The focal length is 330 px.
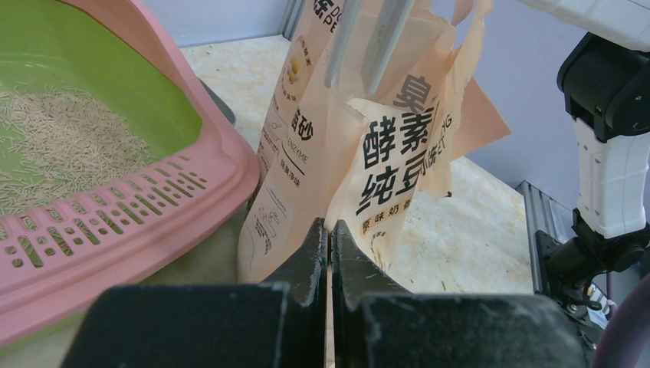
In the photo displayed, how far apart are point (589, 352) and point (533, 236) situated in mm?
226

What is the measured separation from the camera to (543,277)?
527 millimetres

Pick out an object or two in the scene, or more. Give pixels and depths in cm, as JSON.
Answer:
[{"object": "bag", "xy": [360, 153], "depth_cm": 14.8}, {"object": "scoop", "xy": [368, 38], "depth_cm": 13.1}, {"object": "litter box", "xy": [146, 215], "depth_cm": 21.6}]

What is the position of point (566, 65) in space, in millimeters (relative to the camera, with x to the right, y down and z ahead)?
(255, -128, 353)

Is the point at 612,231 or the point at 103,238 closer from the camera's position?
the point at 103,238

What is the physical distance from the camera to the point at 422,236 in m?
0.482

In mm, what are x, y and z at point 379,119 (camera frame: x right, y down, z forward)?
(22, -28, 146)

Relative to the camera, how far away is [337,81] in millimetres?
135

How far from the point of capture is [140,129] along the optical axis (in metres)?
0.383

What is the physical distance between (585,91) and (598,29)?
0.079 meters

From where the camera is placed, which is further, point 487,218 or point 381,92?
point 487,218

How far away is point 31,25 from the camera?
1.214 feet

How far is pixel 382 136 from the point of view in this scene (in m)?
0.151

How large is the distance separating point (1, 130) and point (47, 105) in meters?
0.055

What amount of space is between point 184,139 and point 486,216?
20.65 inches

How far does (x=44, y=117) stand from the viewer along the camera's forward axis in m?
0.341

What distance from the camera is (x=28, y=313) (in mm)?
158

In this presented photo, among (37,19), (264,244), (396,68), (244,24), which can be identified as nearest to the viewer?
(396,68)
